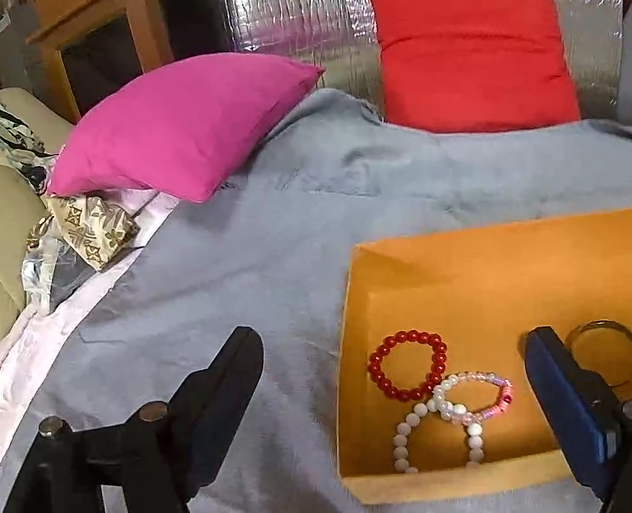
Input: Where along the depth axis is the grey blanket at <277, 262>, counting from the camera?
Output: 44.5 cm.
Input: Which is closer to where the photo was taken from, the red cushion at <474, 52> or the pink cushion at <181, 122>?
Output: The pink cushion.
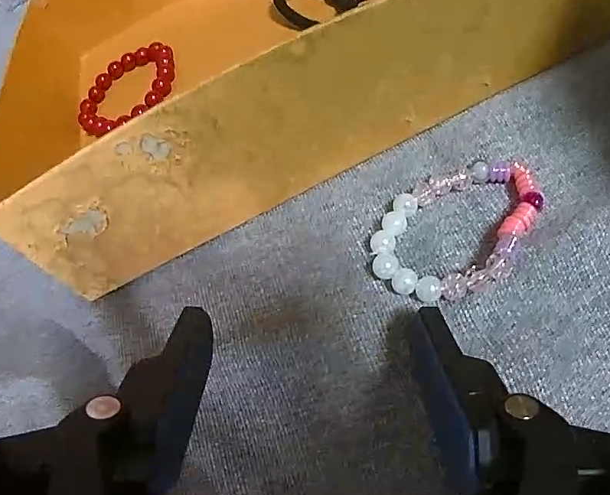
Input: Where along the depth axis is the orange tray at <383, 101>, counting from the camera?
Output: 14.6 cm.
Input: Which is closer to where the photo was taken from, point <536, 165> or point <259, 43>?
Output: Point <536, 165>.
